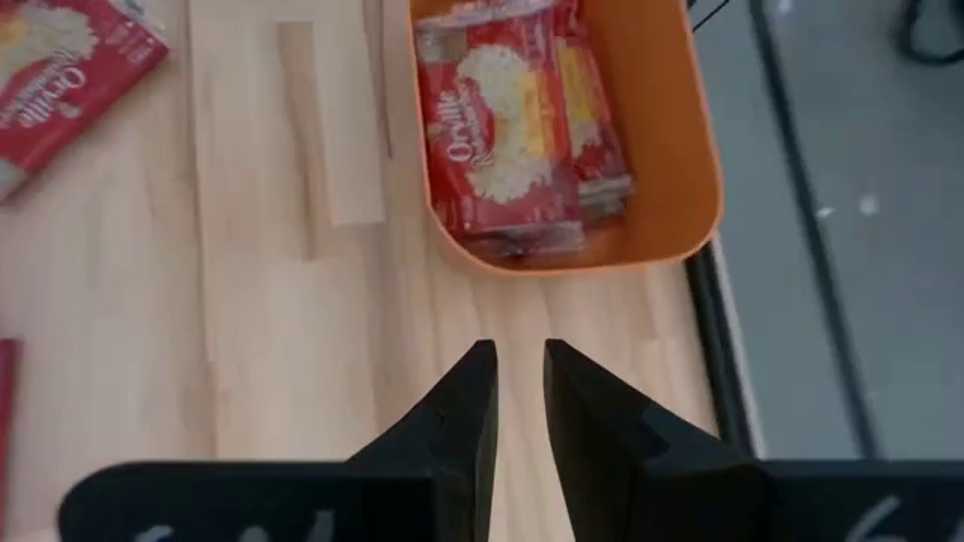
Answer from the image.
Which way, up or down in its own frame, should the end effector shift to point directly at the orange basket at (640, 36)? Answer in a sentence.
To aim directly at the orange basket at (640, 36), the end effector must shift, in its own frame, up.
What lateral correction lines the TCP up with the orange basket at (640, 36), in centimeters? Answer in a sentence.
The left/right gap between the gripper fingers and the orange basket at (640, 36) measures 11.0cm to the right.
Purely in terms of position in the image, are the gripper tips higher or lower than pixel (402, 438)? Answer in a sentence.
In the image, the gripper tips appear higher than pixel (402, 438).
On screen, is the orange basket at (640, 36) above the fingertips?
Yes.
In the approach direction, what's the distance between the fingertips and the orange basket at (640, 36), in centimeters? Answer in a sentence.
The along-axis distance from the fingertips to the orange basket at (640, 36) works out to 30.6cm.
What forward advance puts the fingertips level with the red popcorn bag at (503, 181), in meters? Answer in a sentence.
The along-axis distance from the fingertips to the red popcorn bag at (503, 181) works out to 0.251m.
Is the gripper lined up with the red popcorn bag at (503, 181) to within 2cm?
yes
